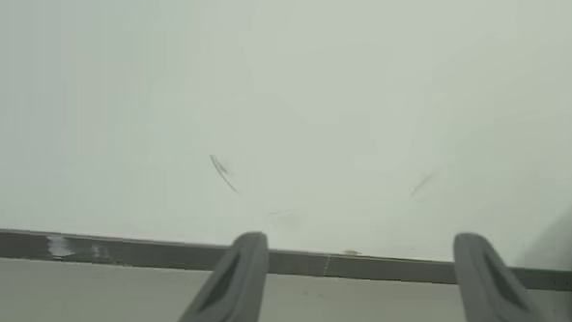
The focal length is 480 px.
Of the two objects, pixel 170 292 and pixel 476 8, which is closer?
pixel 476 8

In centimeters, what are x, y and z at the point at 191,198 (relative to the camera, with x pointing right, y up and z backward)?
(-11.0, -4.8, -58.6)

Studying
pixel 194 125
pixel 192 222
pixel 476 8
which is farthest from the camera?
pixel 192 222

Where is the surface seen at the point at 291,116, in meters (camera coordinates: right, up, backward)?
(0.006, 0.045, -0.516)

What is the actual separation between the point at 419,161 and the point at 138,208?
338mm

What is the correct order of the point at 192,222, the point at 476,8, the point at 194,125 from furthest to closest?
1. the point at 192,222
2. the point at 194,125
3. the point at 476,8

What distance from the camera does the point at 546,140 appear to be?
529 millimetres

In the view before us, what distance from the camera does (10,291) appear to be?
59.0cm

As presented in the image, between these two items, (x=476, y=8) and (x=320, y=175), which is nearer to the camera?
(x=476, y=8)

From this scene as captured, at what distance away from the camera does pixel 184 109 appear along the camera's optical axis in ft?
1.682

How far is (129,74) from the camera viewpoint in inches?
19.30

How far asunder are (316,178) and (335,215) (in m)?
0.066

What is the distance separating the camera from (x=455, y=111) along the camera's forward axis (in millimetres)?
509

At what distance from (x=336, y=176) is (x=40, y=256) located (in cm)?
37.9

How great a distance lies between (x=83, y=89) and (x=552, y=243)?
62.8 cm

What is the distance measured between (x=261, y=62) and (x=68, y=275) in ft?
1.194

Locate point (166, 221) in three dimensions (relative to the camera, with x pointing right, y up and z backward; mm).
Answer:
(-144, -77, -606)

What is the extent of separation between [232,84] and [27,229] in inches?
12.63

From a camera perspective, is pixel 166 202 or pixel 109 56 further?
pixel 166 202

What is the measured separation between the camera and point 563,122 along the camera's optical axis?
0.513 m

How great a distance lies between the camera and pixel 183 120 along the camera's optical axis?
52.1cm

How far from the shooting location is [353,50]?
46.9 cm

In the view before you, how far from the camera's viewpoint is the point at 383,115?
514mm
